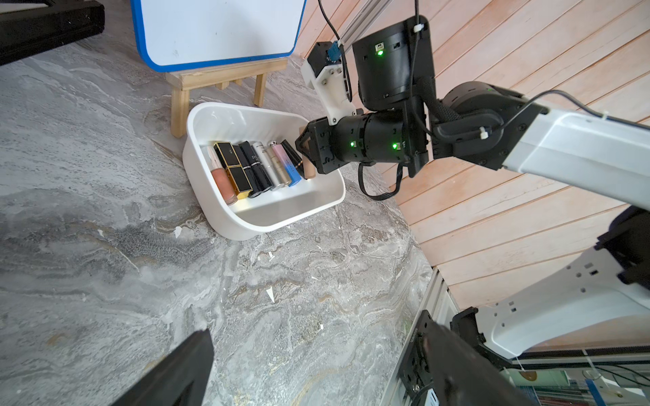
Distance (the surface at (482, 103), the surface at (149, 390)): 266 mm
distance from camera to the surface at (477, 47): 561 mm
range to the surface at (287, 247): 342 mm
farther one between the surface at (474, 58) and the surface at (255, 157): the surface at (474, 58)
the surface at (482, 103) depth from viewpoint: 196 mm
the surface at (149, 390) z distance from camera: 63 mm
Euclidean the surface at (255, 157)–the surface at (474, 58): 605 mm
